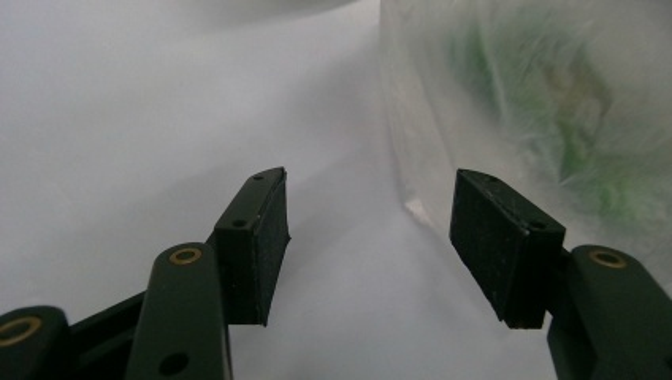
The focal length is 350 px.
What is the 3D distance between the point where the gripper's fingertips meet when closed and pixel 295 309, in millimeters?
54

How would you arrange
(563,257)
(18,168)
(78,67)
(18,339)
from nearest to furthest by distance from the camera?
(18,339) < (563,257) < (18,168) < (78,67)

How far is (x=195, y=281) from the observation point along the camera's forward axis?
0.206ft

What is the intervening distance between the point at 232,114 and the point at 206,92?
16 millimetres

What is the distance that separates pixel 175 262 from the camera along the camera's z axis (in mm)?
68

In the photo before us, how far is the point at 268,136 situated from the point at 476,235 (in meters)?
0.101

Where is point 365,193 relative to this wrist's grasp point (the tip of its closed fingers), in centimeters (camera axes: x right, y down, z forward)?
(0.4, 0.0, 4.9)

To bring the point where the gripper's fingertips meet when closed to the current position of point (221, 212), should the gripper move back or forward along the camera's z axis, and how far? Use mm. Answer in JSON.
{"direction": "forward", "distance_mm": 22}

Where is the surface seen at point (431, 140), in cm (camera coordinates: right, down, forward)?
(5.2, -2.7, 18.7)

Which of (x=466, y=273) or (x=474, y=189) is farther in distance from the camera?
(x=466, y=273)

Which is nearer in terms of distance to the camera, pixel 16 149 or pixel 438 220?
pixel 16 149

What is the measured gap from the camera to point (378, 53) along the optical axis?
0.205 meters

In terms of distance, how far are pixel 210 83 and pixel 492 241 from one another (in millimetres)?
136

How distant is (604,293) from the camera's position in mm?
60

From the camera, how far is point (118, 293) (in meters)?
0.111

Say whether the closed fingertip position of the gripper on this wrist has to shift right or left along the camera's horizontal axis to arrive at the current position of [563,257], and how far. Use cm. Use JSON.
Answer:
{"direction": "right", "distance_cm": 4.0}

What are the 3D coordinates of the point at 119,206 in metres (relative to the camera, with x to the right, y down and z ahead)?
(-0.077, 0.006, 0.122)

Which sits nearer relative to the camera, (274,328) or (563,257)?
(563,257)

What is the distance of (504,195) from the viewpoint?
87 millimetres

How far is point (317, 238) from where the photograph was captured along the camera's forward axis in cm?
14.5

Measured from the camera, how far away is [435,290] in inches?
5.97

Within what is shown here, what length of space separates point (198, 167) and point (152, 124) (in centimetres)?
2.6

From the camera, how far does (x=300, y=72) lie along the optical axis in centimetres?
18.0

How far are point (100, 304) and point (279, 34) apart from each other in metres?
0.151

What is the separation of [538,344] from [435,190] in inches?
3.29

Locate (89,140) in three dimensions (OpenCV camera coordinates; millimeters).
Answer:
(-93, -19, 128)

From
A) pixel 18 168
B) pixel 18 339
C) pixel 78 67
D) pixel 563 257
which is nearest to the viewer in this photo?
pixel 18 339
